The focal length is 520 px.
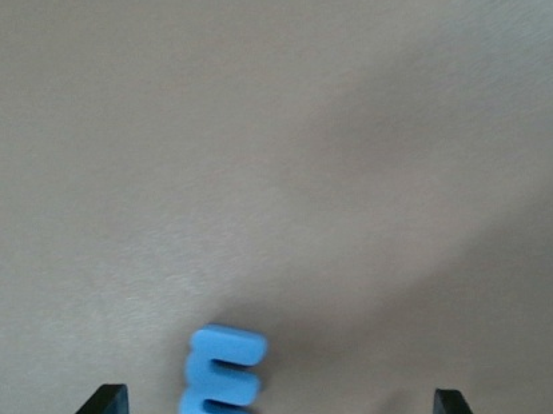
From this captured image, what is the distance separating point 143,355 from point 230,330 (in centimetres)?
3.5

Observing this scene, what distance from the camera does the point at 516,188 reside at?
16.4cm

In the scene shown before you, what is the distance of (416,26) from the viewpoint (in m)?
0.17

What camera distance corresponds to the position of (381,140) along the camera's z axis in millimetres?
171

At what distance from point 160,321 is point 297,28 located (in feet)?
0.36

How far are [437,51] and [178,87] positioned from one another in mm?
88

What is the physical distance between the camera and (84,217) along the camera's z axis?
0.19m

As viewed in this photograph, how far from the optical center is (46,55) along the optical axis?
19.0 cm

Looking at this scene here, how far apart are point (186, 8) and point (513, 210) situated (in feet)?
0.42

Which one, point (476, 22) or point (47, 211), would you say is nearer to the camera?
point (476, 22)

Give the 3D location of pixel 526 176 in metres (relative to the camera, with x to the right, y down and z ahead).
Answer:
(0.082, -0.010, 0.163)

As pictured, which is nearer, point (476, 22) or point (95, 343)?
point (476, 22)

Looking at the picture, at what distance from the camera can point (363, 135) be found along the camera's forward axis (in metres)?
0.17

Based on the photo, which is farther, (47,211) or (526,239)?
(47,211)

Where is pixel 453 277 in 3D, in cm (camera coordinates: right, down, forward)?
(5.9, 2.3, 16.8)

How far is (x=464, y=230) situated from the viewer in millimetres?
167

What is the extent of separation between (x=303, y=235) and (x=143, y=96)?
2.90 inches

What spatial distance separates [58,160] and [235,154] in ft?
0.21

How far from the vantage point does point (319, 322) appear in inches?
6.90

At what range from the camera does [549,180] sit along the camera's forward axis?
0.16 m

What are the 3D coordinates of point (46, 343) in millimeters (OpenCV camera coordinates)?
(-83, 50, 192)
